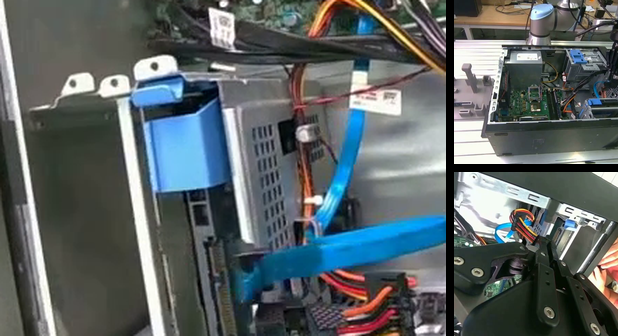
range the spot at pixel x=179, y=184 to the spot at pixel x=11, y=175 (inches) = 2.6
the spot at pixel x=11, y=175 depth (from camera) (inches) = 8.5
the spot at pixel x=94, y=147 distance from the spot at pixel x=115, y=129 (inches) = 1.0
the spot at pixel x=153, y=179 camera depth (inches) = 7.9
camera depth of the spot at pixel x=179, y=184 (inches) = 7.9
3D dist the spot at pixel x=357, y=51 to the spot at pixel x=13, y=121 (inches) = 5.9
